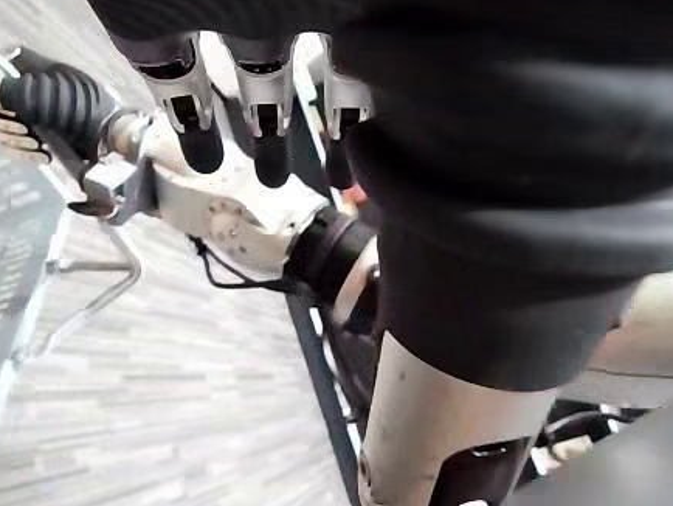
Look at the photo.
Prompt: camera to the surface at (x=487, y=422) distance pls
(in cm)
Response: Roughly 9.9 cm from the viewpoint.

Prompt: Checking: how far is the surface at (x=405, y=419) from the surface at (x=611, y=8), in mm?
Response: Around 87 mm.

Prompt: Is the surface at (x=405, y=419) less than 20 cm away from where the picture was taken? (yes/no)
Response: yes

